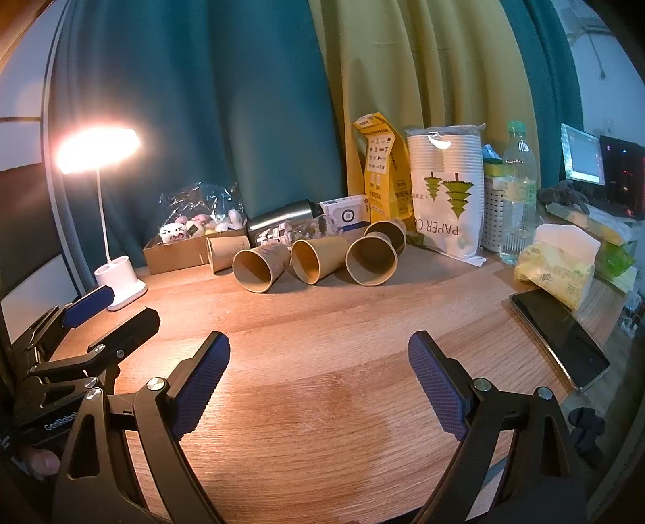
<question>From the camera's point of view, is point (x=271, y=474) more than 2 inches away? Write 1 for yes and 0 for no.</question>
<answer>1</answer>
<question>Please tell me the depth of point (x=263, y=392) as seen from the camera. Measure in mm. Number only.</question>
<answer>194</answer>
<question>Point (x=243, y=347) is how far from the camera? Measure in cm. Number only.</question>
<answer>25.1</answer>
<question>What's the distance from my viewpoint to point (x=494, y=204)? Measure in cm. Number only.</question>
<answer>33.6</answer>
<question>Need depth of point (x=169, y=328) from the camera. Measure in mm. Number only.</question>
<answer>290</answer>
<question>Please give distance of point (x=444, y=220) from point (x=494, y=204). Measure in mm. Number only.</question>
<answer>100</answer>
